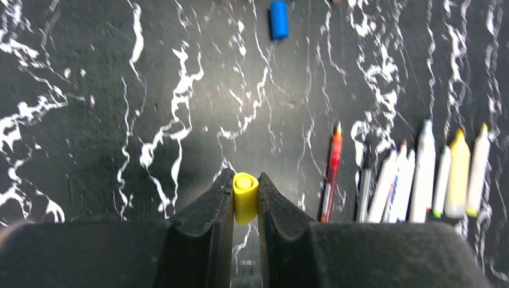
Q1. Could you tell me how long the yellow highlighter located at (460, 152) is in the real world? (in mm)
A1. 104 millimeters.

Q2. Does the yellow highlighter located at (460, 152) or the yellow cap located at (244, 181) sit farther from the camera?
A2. The yellow highlighter is the farther one.

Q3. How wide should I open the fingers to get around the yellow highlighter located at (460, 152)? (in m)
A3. I'd say 0.022 meters.

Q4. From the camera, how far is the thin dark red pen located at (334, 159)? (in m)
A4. It's about 0.268 meters away.

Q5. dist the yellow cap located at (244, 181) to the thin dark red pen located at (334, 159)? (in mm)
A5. About 168 millimeters apart.

